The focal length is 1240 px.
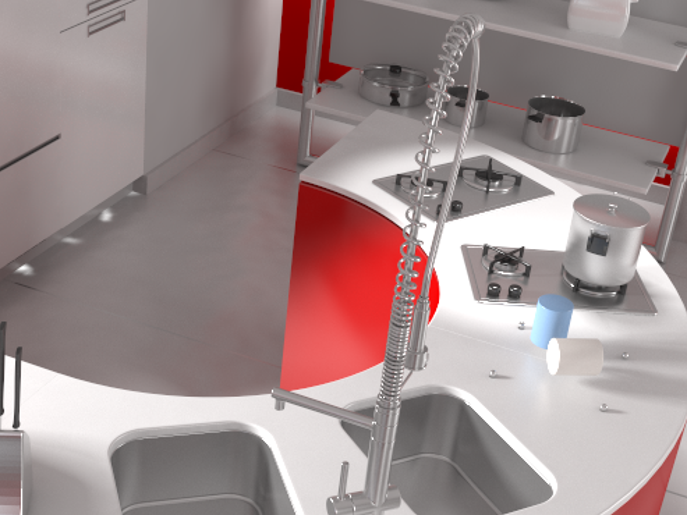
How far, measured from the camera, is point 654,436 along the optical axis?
8.28 ft

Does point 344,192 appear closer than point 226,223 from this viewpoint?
Yes

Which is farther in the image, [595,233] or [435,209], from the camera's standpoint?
[435,209]

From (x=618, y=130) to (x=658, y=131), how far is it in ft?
0.57

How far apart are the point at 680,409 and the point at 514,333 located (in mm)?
419

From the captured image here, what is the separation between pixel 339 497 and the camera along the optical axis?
81.1 inches

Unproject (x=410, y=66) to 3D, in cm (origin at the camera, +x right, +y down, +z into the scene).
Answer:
(30, -85, 553)

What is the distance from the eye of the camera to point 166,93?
17.2 feet

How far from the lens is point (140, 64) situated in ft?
16.3

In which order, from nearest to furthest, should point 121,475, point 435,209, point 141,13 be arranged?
point 121,475
point 435,209
point 141,13

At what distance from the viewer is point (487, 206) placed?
11.2 feet

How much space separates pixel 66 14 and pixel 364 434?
2399mm

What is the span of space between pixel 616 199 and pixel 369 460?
4.22 feet

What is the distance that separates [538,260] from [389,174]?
592 mm

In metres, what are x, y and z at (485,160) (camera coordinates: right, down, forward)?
(0.43, -0.29, 3.70)

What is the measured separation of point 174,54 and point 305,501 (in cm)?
331

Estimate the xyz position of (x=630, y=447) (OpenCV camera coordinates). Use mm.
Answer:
(582, 385, 2480)

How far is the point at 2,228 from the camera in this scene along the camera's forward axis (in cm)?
435

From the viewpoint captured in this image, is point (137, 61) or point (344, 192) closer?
point (344, 192)

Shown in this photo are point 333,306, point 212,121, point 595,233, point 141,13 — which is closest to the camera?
point 595,233

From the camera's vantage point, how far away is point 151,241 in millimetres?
4910

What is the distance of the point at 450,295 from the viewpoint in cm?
296

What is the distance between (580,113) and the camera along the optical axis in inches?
202
